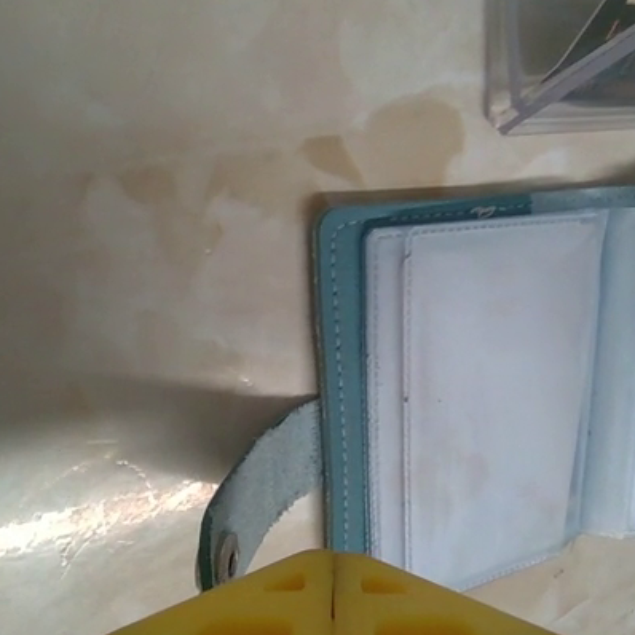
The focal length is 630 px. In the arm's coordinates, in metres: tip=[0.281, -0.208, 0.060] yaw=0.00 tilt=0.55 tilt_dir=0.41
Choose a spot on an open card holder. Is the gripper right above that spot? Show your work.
Open card holder: pixel (578, 383)
Spot straight below the gripper: (253, 498)
Gap right in the image ≈ 0.093 m
Gap up in the image ≈ 0.009 m
Image right, in the arm's axes = (cos(yaw), sin(yaw)) = (cos(0.00), sin(0.00)) = (1.000, 0.000)
Image up, in the arm's axes = (-sin(yaw), cos(yaw)) = (0.000, 1.000)
Move = gap right × image right + gap up × image up = 0.093 × (1.000, 0.000) + 0.009 × (0.000, 1.000) = (0.093, 0.009) m
Goal = tip + move = (0.281, -0.208) + (0.093, 0.009) = (0.374, -0.199) m
Length of the move = √(0.093² + 0.009²) = 0.093 m
Lined up (within 0.02 m)? 0.093 ≥ 0.02, so no
